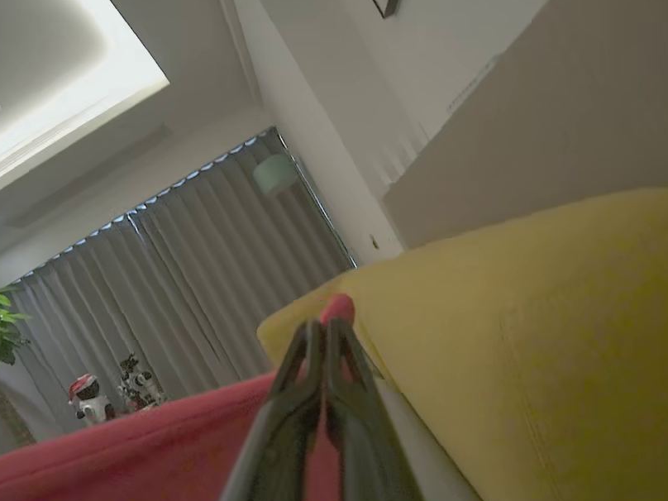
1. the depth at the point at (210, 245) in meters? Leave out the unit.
3.65
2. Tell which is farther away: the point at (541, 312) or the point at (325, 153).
point at (325, 153)
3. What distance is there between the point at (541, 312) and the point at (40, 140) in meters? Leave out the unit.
3.51
